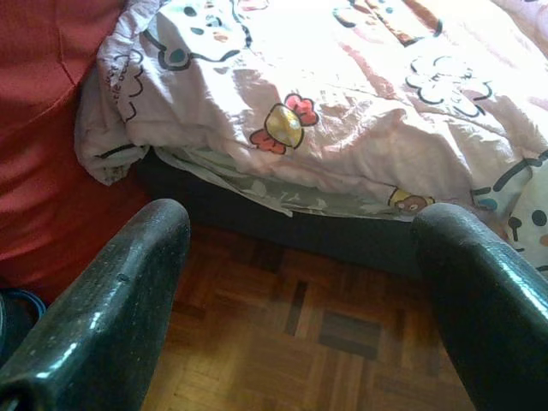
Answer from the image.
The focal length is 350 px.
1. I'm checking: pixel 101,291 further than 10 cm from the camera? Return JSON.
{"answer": false}
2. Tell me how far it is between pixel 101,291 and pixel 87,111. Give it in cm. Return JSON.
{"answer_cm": 68.8}
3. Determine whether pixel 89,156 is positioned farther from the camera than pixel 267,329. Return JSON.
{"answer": false}
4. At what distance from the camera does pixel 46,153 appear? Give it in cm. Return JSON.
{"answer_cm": 59.2}
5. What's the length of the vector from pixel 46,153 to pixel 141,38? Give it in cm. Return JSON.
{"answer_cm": 25.6}
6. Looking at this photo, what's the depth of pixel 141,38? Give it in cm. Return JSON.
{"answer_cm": 59.9}
